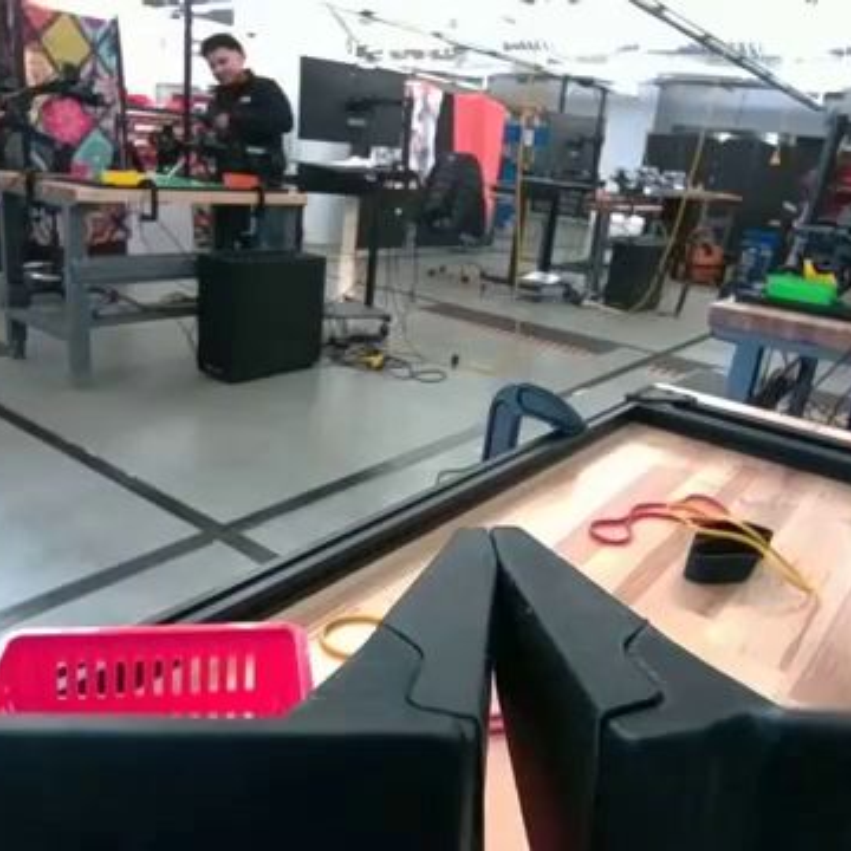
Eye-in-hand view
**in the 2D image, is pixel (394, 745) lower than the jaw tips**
Yes.

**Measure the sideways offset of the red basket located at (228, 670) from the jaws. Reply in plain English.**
Something like 8.7 centimetres to the left.

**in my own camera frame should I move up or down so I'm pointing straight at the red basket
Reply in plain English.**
Nudge it down.

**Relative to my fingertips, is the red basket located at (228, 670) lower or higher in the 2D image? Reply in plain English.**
The red basket located at (228, 670) is lower in the 2D image.

